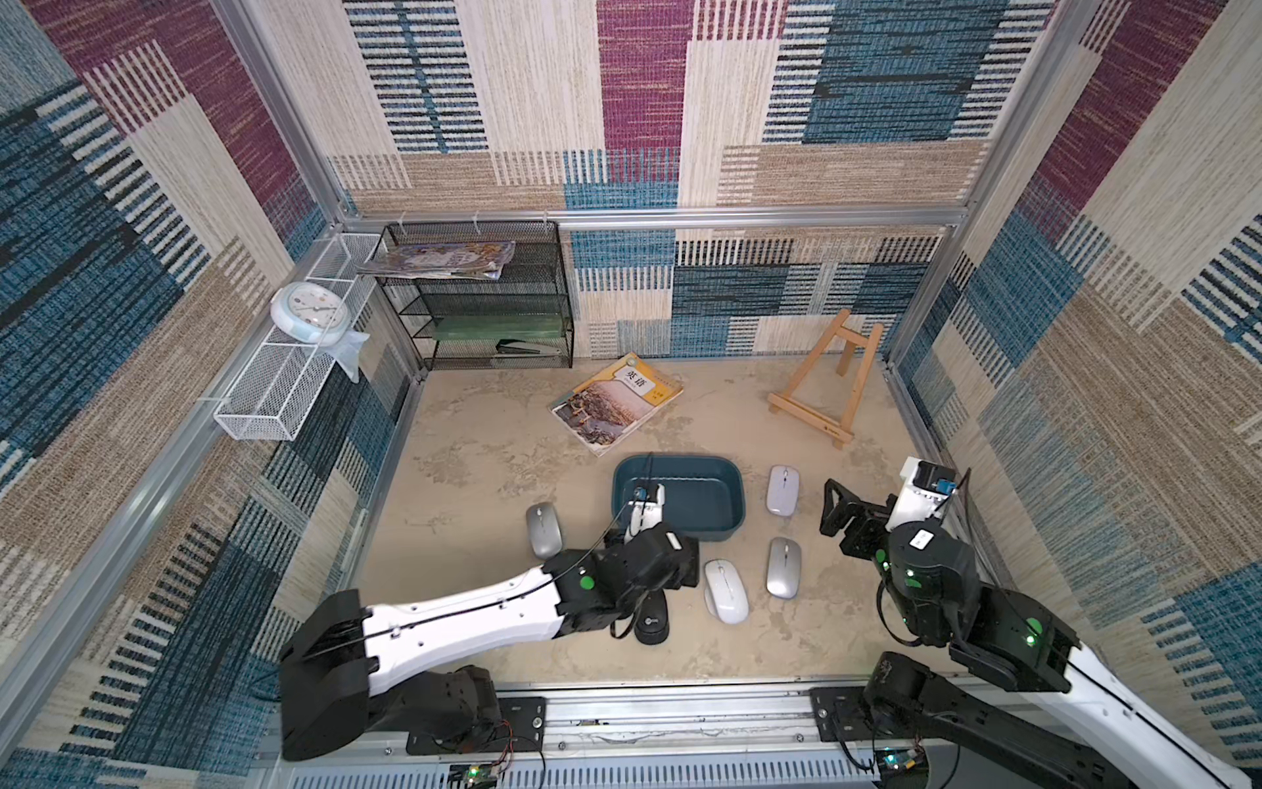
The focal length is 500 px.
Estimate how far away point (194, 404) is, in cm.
63.9
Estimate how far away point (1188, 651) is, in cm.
61.2
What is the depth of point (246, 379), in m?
0.682
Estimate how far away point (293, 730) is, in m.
0.422
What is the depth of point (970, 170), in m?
0.908
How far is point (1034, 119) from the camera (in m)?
0.813
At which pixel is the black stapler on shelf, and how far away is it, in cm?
(505, 346), 110.8 cm
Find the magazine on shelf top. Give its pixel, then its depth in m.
(481, 260), 0.887 m
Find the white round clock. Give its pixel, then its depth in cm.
(317, 315), 76.6 cm
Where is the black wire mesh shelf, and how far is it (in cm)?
(520, 319), 113.8 cm
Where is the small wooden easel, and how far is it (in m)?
(798, 411), 1.065 m
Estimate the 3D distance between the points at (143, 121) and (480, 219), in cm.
45.3
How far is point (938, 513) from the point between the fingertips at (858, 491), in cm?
13.8
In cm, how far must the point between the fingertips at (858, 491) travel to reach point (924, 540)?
20.1
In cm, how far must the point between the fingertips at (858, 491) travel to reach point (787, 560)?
25.5
